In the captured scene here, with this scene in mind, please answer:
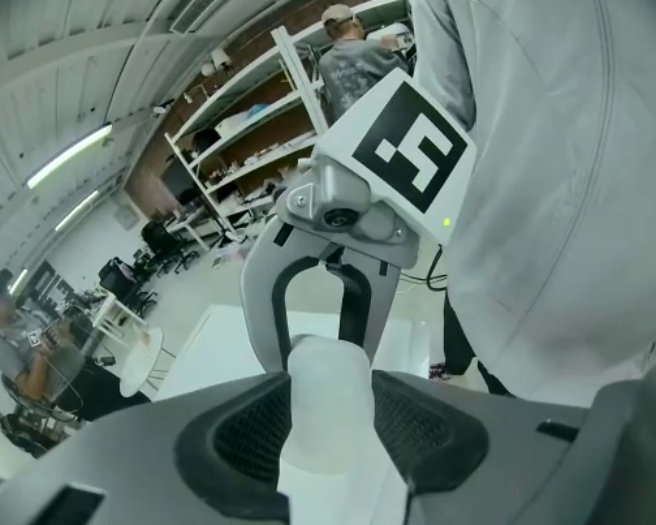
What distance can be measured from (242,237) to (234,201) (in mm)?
572

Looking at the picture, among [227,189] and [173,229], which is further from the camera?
[173,229]

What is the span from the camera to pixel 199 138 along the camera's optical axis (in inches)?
90.08

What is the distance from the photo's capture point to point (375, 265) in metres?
0.148

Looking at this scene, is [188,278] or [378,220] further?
[188,278]

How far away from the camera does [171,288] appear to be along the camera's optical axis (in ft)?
11.568

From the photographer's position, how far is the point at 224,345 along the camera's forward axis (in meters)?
0.573

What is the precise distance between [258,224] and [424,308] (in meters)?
2.527

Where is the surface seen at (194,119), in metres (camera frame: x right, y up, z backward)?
(-1.634, 1.782, -1.905)

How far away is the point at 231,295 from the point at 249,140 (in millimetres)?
2293

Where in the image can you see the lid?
(329, 391)

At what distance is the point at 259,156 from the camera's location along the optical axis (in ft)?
7.107

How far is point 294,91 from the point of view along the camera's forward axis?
1.487 metres

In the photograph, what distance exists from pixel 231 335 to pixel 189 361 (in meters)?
0.198

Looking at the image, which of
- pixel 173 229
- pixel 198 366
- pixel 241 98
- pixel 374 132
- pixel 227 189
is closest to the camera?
pixel 374 132

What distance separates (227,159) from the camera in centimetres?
297.7

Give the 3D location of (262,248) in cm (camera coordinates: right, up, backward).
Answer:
(-4.3, 1.0, -12.8)

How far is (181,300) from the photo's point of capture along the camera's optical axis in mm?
2992
